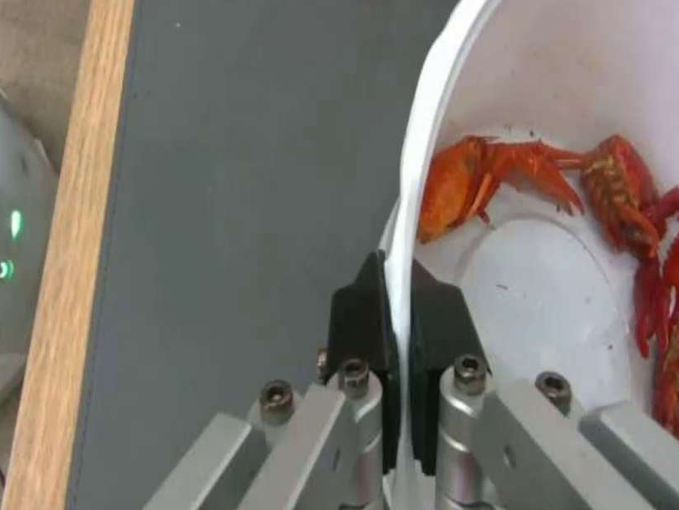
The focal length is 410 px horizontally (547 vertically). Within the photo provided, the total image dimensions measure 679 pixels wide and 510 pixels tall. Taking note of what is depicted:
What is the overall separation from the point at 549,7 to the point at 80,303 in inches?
8.87

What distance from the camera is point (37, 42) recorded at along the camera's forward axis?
99.4 centimetres

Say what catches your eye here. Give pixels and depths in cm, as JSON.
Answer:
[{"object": "white round bowl", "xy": [589, 48], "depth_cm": 16.9}]

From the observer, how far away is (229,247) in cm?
20.1

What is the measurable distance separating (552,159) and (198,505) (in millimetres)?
193

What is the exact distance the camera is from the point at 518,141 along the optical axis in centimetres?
19.3

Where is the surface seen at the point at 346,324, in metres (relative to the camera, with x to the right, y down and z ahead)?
(0.002, 0.014, 0.106)

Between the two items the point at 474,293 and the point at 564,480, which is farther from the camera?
the point at 474,293

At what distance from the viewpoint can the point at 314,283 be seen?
20.5 centimetres

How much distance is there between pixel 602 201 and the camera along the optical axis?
0.193 metres

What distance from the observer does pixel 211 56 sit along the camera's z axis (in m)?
0.218

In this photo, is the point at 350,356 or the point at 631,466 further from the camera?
the point at 350,356

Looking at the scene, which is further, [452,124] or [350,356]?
[452,124]

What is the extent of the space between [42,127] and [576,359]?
114.9cm

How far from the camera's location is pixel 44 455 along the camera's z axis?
6.98 inches

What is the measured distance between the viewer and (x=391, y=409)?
0.094 metres

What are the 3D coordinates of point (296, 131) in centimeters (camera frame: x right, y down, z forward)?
(-2.3, -5.0, 21.8)

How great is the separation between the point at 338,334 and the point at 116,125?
165 mm
